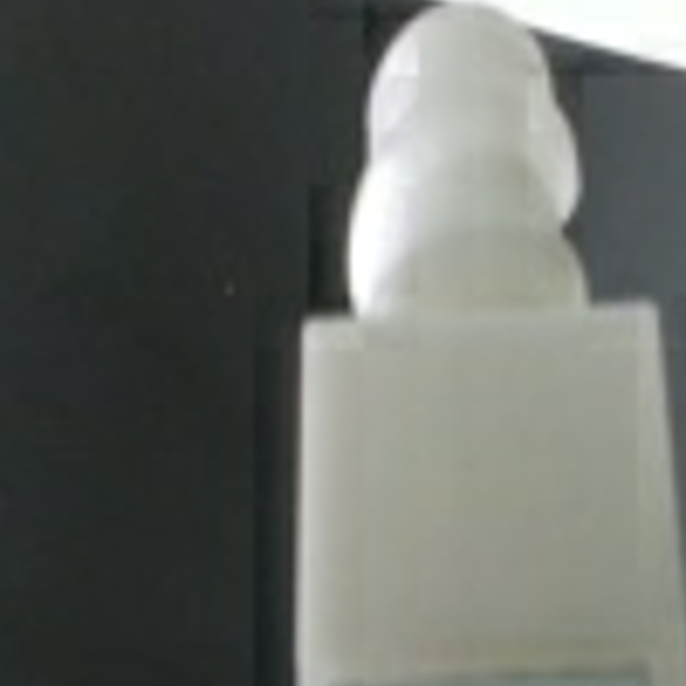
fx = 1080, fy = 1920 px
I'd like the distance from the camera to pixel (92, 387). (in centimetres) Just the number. 27.9
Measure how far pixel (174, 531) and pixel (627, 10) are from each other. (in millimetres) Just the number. 168
